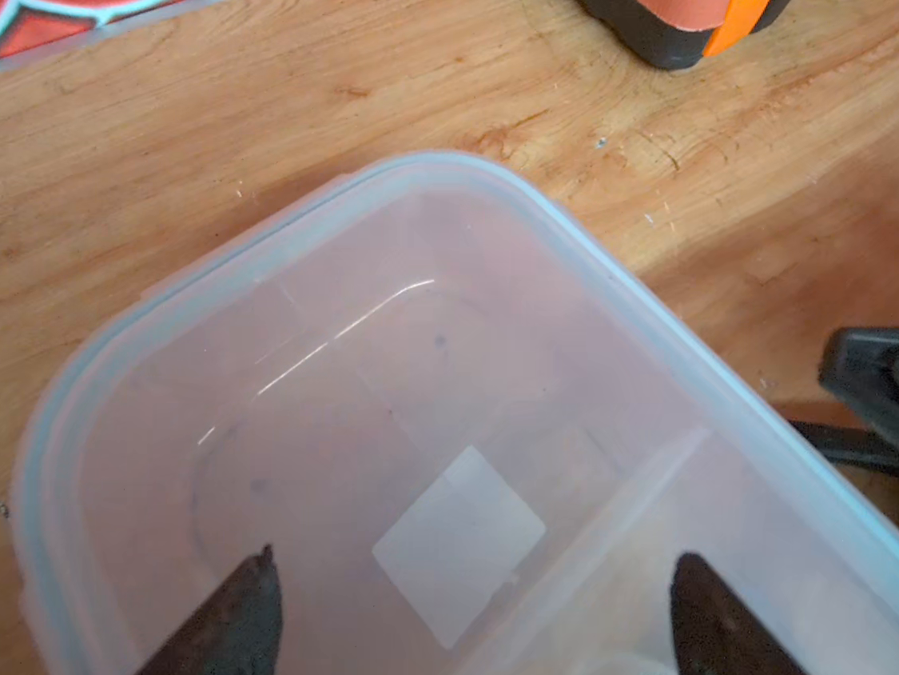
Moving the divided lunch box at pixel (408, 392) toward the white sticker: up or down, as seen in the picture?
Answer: down
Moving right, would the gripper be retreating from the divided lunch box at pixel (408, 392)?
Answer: Yes.
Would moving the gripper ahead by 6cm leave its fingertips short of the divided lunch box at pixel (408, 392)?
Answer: Yes.
